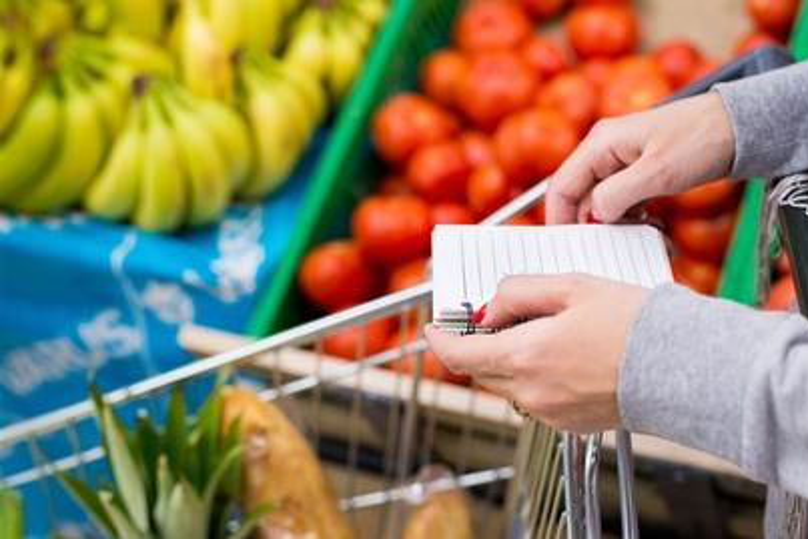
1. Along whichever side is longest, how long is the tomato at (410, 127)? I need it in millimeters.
around 83 millimeters
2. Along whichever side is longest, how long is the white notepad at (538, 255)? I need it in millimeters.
around 143 millimeters
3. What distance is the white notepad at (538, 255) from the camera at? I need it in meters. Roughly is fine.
Estimated at 1.05 meters.
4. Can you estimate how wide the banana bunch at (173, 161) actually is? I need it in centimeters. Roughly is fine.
It measures about 17 centimeters.
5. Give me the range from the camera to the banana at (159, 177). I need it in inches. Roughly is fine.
Around 66 inches.
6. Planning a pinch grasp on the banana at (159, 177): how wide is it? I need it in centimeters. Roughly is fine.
Approximately 4 centimeters.
